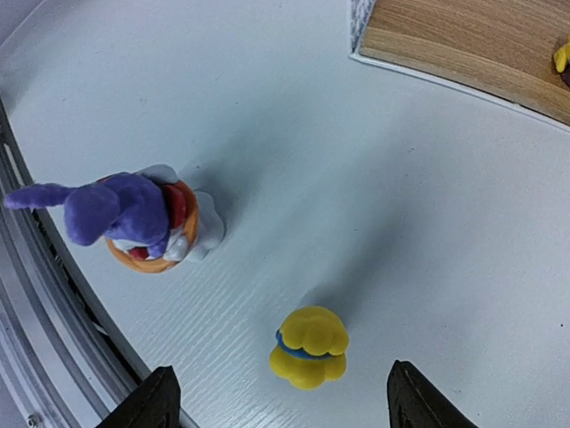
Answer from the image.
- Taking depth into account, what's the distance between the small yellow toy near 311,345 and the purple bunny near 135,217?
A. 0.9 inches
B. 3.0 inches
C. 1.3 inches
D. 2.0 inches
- B.
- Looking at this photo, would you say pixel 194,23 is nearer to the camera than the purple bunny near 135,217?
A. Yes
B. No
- B.
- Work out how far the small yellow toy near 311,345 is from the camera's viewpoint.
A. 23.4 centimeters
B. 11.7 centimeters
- B.
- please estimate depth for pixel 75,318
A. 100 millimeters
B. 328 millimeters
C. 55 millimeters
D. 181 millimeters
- D.
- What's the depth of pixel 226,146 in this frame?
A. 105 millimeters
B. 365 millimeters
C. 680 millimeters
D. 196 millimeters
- D.
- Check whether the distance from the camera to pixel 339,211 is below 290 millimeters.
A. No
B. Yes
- B.
